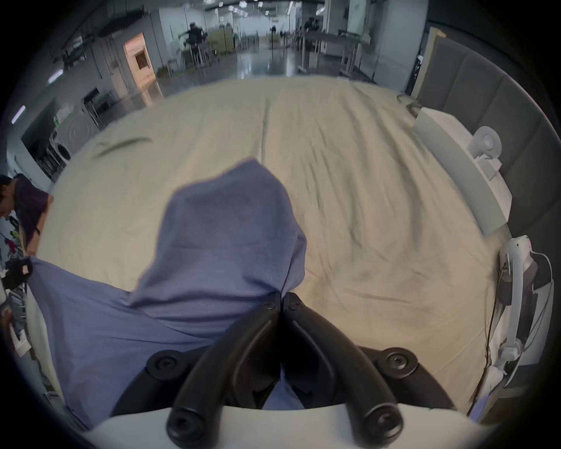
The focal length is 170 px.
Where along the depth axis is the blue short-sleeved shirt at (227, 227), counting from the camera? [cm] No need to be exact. ~15 cm.
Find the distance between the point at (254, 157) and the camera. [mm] ~197 mm.
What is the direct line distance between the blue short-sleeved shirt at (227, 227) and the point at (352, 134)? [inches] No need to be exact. ~9 in.
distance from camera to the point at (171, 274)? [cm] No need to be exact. ~13 cm.
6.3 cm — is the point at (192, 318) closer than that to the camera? No.
